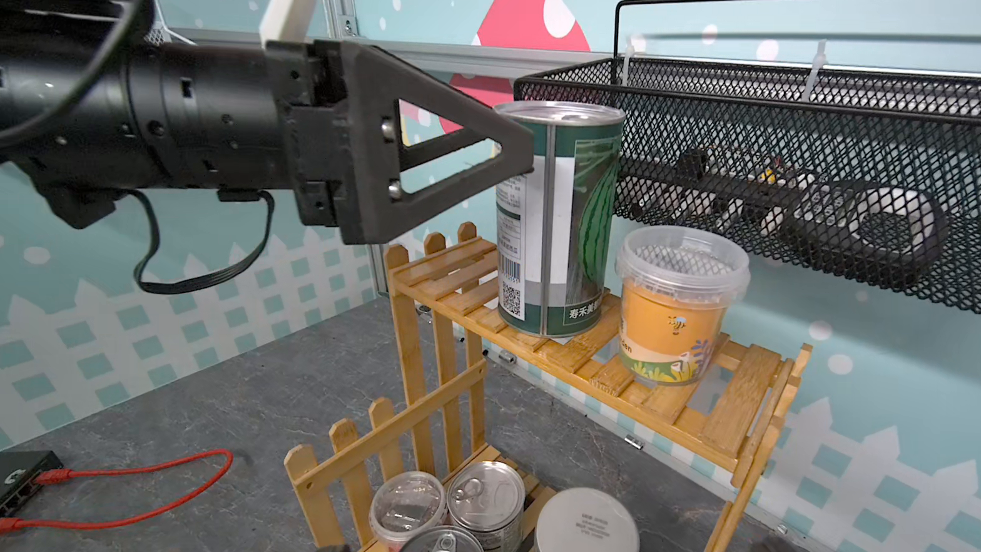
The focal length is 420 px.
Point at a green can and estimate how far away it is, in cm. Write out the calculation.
Position in the image: (557, 201)
Edge pixels: (497, 219), (610, 219)
Size in the image = 610 - 497 = 113 px
True size ≈ 6.7 cm
Depth = focal length · true size / size in the image = 420 · 6.7 / 113 = 24.9 cm
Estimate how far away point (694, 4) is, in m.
0.40
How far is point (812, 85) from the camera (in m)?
0.33
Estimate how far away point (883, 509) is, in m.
0.46
